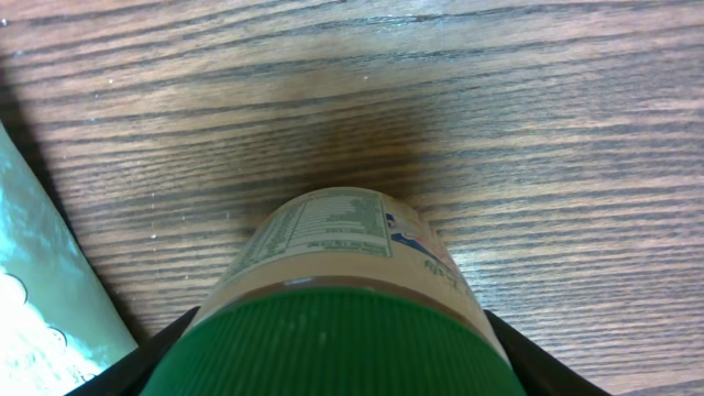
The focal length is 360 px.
The distance from pixel (352, 73) to the table located at (517, 121) is 51mm.
Depth-wise, of pixel (196, 112) and the label located at (329, 224), the nearer is the label located at (329, 224).
Relative to the camera, pixel (352, 73) sits at a depth of 104mm.
